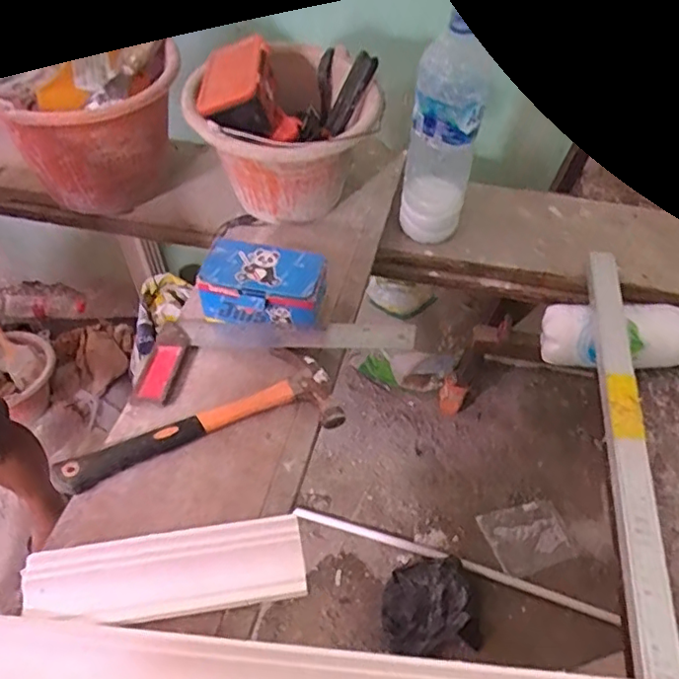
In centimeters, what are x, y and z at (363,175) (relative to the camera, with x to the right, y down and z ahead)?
(3.7, -24.9, 89.3)

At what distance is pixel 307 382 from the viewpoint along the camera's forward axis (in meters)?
0.65

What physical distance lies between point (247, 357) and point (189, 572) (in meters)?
0.25

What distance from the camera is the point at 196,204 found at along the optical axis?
39.61 inches

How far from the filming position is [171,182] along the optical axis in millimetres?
952

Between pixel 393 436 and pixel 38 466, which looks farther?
pixel 393 436

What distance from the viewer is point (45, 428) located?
152.6cm

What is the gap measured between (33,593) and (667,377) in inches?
31.24

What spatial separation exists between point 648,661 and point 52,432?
4.698 ft

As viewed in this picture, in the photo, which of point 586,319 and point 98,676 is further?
point 586,319

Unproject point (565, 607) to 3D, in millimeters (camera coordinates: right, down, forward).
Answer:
(481, 569, 1252)

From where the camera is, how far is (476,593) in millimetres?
1248

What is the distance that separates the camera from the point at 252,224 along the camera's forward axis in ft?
2.74

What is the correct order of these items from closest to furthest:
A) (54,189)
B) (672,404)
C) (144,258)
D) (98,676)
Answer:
(98,676)
(672,404)
(54,189)
(144,258)

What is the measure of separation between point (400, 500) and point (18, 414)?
96.7 cm

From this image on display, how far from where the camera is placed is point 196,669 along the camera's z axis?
0.48 metres

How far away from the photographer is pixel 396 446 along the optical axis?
1.53 meters

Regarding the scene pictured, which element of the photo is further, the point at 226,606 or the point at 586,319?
the point at 586,319

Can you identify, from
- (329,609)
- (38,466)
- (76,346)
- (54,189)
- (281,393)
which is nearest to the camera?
(281,393)

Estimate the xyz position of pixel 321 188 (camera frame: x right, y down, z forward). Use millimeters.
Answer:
(-24, -201, 787)

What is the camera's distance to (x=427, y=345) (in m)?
1.56

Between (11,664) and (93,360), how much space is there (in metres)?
1.20

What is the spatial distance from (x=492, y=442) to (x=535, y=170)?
2.304 feet
